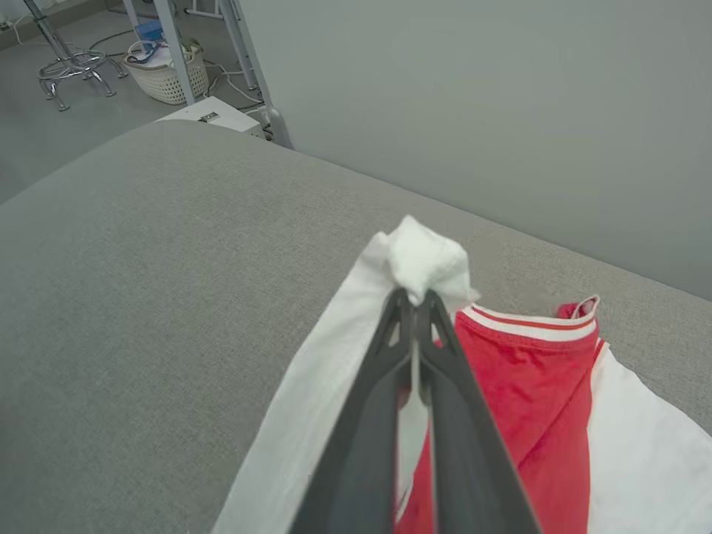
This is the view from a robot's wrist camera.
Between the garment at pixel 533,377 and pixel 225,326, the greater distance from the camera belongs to pixel 225,326.
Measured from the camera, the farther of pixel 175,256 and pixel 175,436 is pixel 175,256.
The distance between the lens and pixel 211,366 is 320 millimetres.
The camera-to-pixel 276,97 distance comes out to 826 millimetres.
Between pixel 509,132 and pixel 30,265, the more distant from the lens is pixel 509,132.
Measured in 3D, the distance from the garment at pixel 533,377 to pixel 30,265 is 539 millimetres.
